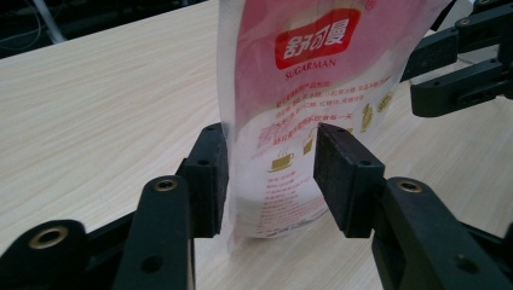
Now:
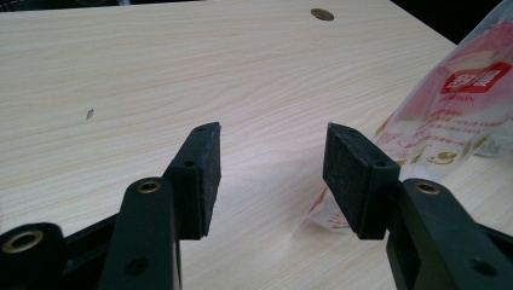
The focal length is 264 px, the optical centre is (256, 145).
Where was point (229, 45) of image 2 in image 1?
[131, 82]
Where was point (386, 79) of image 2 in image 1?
hidden
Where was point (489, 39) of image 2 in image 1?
moved
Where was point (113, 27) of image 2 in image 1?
out of view
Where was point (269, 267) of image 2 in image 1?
out of view
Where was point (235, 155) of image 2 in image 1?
hidden
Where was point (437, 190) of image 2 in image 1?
on the gripper
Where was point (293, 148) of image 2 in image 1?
hidden
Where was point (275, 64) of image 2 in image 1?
[190, 93]
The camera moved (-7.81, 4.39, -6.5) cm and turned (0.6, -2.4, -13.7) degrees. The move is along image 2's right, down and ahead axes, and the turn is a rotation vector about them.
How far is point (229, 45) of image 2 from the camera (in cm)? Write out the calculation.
In image 1: (131, 82)
Lens distortion: small
With the camera's turn undone = (131, 82) rotated by (-0.6, 2.4, 13.7) degrees = (162, 60)
Parallax in x = 162 - 229 = -67 px
Pixels from centre = 162 - 256 = -94 px
Depth = (focal length * move right - pixels from centre * move ahead) / parallax = (264 * (-7.81) - (-94) * (-6.5)) / (-67) = (-2061.84 - 611) / (-67) = -2672.84 / (-67) = 39.9 cm
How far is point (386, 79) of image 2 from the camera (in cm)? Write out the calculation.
In image 1: hidden, so can't triangulate
Depth ≈ 42.3 cm
